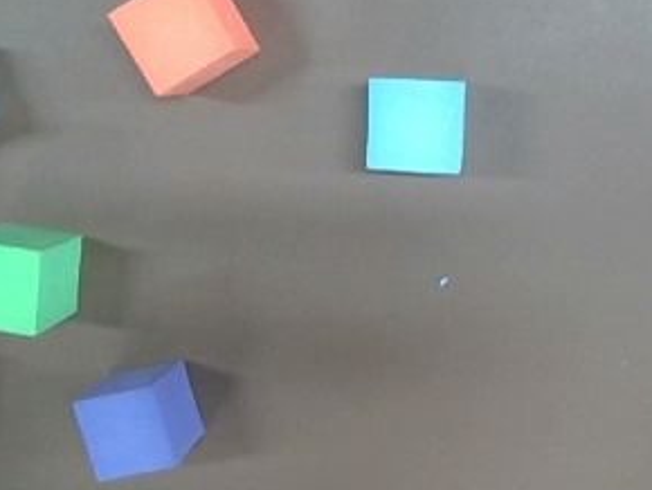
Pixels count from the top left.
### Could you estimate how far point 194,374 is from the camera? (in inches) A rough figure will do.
27

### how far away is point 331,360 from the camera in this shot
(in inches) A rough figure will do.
26

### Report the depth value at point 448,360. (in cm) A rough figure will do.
64

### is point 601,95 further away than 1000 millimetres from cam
no

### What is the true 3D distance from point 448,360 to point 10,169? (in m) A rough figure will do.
0.35

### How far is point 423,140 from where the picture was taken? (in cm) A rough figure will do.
55

